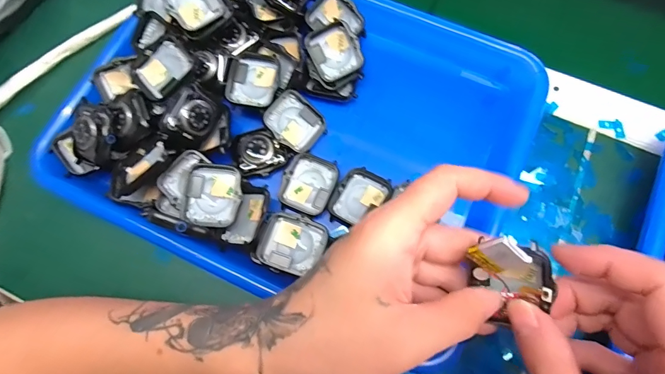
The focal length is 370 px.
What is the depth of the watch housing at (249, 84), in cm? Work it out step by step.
Opposite edges: (226, 80), (280, 79)
Physical size: about 4.2 cm
Size in pixels = sqrt((280 - 226)^2 + (80 - 79)^2) = 54 px
Distance from the camera = focal length * physical size / size in pixels = 370 * 4.2 / 54 = 28.8 cm
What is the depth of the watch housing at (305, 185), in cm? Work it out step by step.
Opposite edges: (318, 157), (295, 210)
Physical size: about 4.4 cm
Size in pixels = sqrt((318 - 295)^2 + (210 - 157)^2) = 58 px
Distance from the camera = focal length * physical size / size in pixels = 370 * 4.4 / 58 = 28.1 cm
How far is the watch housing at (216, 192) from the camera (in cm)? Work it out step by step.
Opposite edges: (211, 164), (211, 228)
Physical size: about 4.5 cm
Size in pixels = 228 - 164 = 64 px
Distance from the camera = focal length * physical size / size in pixels = 370 * 4.5 / 64 = 26.0 cm
